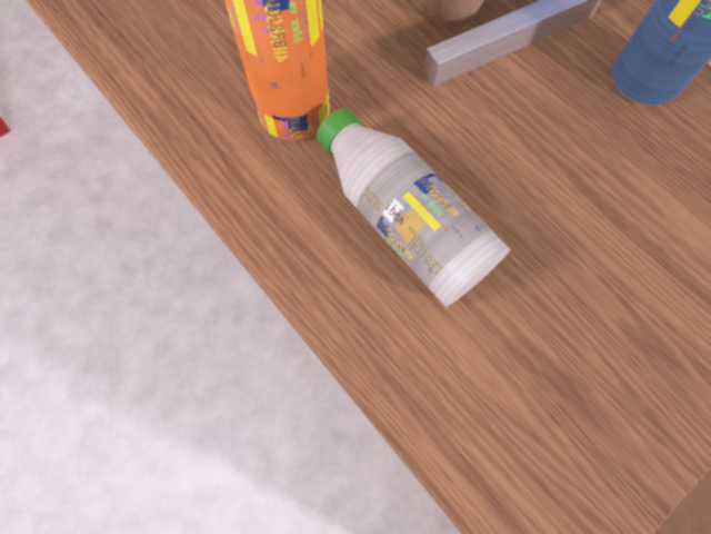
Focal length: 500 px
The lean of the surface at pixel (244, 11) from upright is 0 degrees.
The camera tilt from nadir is 20 degrees.
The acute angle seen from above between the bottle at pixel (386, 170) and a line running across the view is 51 degrees.
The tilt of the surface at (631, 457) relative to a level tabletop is 0 degrees.
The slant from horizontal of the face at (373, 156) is 11 degrees.
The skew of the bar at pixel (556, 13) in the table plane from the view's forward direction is 63 degrees.
